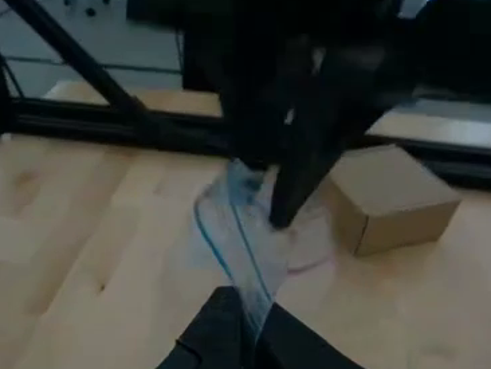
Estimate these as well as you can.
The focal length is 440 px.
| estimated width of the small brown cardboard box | 11.4 cm. |
